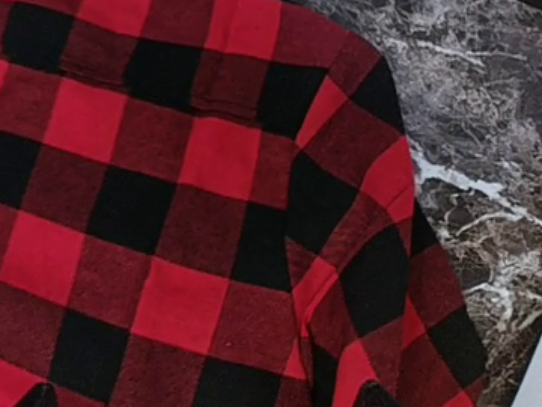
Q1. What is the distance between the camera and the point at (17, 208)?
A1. 9.7 inches

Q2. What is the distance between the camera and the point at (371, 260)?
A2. 9.3 inches

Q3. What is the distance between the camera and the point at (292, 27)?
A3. 11.0 inches

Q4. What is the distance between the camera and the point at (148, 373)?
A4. 9.5 inches

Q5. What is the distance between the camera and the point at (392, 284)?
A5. 8.9 inches

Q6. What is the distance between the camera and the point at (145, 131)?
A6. 10.4 inches

